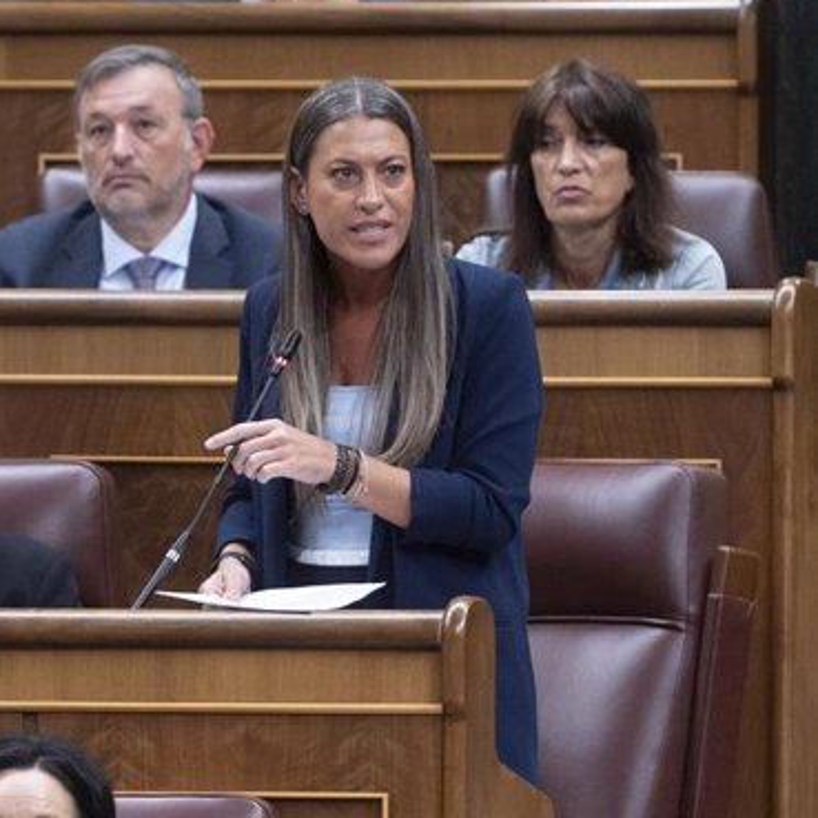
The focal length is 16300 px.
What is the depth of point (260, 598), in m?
22.244
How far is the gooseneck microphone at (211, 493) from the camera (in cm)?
2225.0
